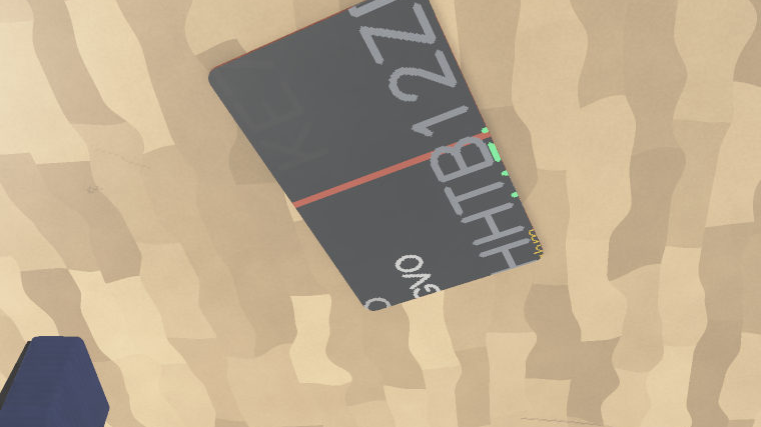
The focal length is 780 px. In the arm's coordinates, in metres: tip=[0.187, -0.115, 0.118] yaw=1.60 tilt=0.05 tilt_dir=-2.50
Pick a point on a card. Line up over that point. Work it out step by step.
Card: at (382, 149)
Where the gripper would land: (438, 95)
Gap right in the picture ≈ -0.013 m
Gap up in the picture ≈ -0.015 m
Picture right, in the arm's axes = (cos(yaw), sin(yaw)) = (cos(1.60), sin(1.60)) = (-0.029, 1.000)
Picture up, in the arm's axes = (-sin(yaw), cos(yaw)) = (-1.000, -0.029)
Move = gap right × picture right + gap up × picture up = -0.013 × (-0.029, 1.000) + (-0.015) × (-1.000, -0.029) = (0.015, -0.013) m
Goal = tip + move = (0.187, -0.115) + (0.015, -0.013) = (0.202, -0.128) m
Distance to move = √(0.015² + (-0.013)²) = 0.01985 m
Lined up already (within 0.02 m)? 0.01985 < 0.02, so yes
